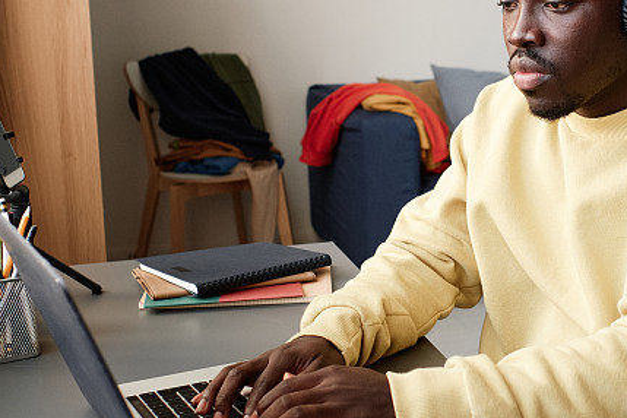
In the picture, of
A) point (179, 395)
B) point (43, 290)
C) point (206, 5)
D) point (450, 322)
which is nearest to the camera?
point (43, 290)

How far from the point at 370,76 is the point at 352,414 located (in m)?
3.58

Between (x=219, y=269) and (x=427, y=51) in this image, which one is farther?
(x=427, y=51)

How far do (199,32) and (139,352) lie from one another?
3.11m

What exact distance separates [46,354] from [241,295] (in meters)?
0.27

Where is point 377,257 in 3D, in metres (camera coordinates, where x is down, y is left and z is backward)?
(0.06, -0.08, -1.39)

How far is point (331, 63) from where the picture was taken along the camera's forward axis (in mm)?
4413

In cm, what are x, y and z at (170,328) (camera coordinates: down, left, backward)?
(15, 18, -137)

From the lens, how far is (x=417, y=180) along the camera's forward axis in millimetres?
3643

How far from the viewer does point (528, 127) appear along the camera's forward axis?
135 cm

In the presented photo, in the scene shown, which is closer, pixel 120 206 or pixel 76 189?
pixel 76 189

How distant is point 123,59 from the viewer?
4188 millimetres

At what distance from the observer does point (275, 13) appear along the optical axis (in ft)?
14.2

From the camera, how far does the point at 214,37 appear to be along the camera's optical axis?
4273 mm

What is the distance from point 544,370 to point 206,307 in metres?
0.55

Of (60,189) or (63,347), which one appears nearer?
(63,347)

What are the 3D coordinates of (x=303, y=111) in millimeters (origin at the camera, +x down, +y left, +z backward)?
(-406, 41, -4422)

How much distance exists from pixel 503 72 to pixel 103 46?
1639 millimetres

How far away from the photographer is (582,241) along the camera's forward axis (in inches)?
48.3

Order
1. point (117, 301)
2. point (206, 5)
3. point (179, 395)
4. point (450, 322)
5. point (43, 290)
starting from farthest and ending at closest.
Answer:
point (206, 5), point (450, 322), point (117, 301), point (179, 395), point (43, 290)

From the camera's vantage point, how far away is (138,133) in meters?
4.26

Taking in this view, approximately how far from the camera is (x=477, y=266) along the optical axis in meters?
1.39

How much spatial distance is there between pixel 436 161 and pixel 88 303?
92.4 inches
